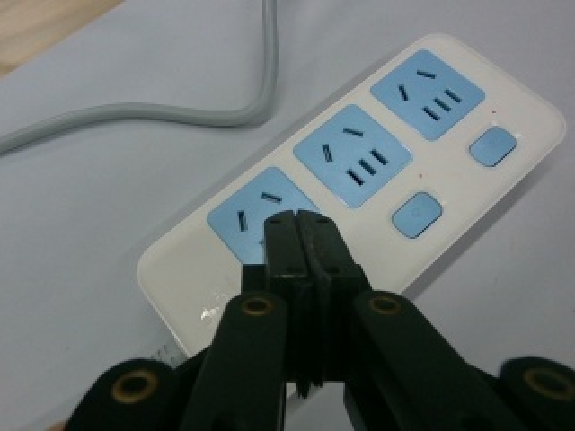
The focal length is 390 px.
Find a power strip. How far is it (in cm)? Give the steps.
Location: (410, 157)
Opposite edges: (295, 133), (411, 281)
Apparent size = sqrt((411 - 295)^2 + (281 - 133)^2) = 188 px
Actual size: about 7.1 cm
Depth = focal length * actual size / apparent size = 390 * 7.1 / 188 = 14.7 cm
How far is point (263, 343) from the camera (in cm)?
6.1
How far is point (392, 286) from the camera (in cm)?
13.2
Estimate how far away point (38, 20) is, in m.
0.266
